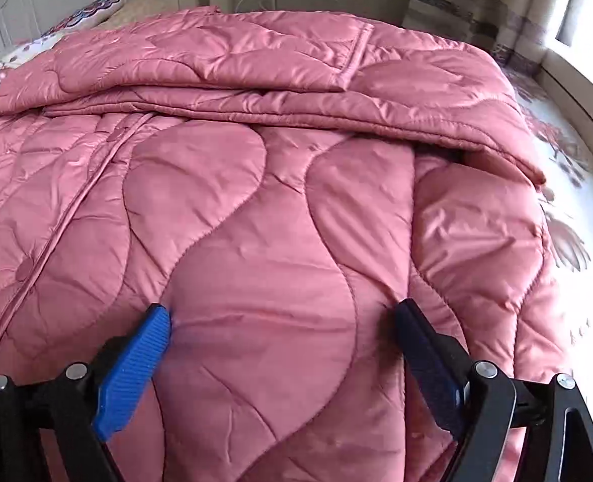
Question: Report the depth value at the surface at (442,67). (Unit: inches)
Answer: 7.3

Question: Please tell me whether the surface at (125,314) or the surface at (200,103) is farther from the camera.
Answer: surface at (200,103)

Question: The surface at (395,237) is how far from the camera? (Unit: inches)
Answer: 4.8

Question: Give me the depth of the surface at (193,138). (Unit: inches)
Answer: 6.0

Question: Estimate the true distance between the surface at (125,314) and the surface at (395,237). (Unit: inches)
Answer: 4.4

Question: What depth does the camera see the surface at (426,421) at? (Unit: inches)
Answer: 3.3

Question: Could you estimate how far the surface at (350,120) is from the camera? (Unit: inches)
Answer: 5.8

